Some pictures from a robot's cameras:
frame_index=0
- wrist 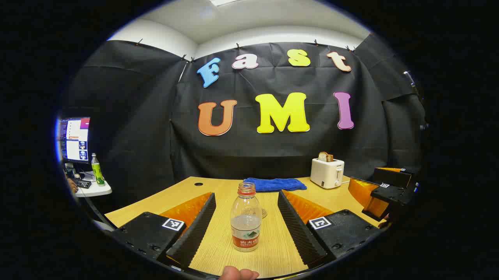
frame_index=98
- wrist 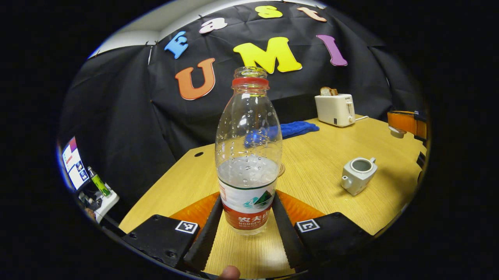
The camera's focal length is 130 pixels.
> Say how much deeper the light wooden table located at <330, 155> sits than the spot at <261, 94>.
Around 20.5cm.
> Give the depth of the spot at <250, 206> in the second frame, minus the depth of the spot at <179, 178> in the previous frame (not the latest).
-72.6cm.
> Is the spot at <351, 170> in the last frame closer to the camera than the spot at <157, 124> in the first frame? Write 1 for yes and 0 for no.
1
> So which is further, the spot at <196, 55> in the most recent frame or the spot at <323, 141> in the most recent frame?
The spot at <196, 55> in the most recent frame.
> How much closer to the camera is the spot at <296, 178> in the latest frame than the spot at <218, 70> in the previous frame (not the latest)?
62.7cm.
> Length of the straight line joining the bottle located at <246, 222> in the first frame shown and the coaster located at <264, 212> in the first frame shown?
Around 25.4cm.
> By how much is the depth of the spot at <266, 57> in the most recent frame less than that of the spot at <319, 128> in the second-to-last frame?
19.3cm.
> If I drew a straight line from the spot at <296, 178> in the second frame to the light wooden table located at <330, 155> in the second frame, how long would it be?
Around 14.4cm.
